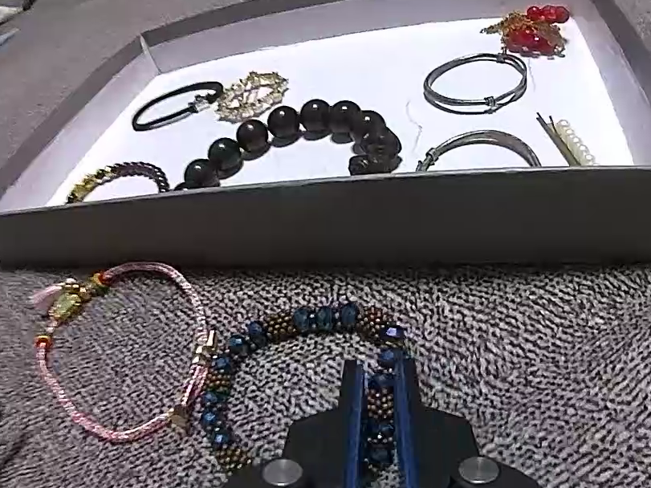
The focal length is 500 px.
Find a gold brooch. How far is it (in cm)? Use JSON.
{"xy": [251, 95], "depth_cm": 25.0}
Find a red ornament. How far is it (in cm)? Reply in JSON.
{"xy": [534, 33], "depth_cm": 21.7}
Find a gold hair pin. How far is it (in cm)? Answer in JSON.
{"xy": [570, 143], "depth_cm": 16.8}
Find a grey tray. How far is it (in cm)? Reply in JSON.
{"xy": [339, 229], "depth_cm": 14.0}
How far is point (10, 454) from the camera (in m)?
0.124
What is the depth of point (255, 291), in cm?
15.3
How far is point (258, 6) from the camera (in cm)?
27.7
